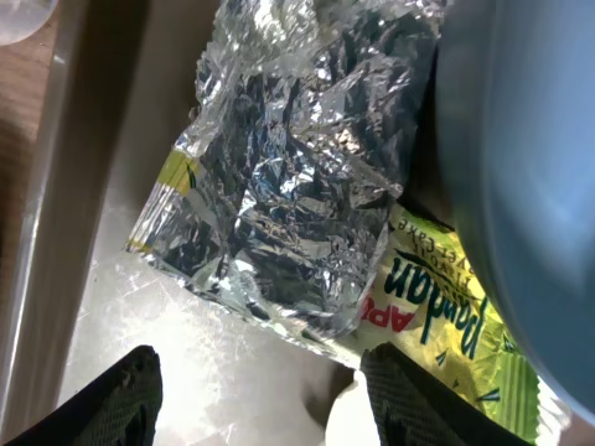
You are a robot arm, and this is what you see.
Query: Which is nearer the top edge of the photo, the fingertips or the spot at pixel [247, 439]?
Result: The fingertips are nearer the top of the photo than the spot at pixel [247, 439].
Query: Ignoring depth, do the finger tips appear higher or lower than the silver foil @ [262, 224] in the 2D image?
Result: In the 2D image, the finger tips appear lower than the silver foil @ [262, 224].
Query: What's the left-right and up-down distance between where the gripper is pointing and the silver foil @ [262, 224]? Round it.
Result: Roughly 0 cm to the right and 4 cm up.
